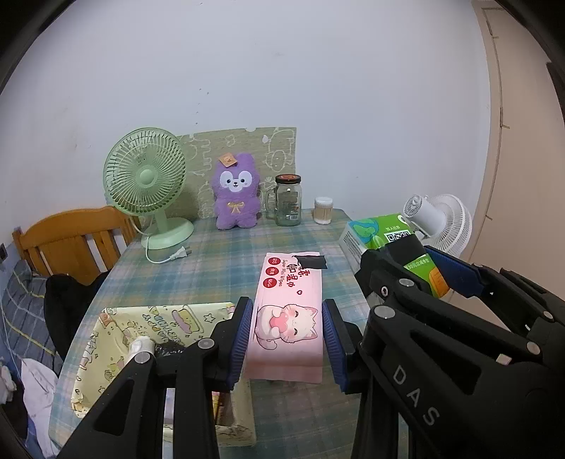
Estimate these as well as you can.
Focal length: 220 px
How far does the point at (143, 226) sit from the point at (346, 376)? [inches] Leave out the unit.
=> 31.1
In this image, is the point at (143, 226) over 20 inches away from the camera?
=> yes
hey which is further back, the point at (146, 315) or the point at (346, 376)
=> point at (146, 315)
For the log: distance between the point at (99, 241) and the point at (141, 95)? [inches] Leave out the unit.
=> 21.7
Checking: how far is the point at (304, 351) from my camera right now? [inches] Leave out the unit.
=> 4.0
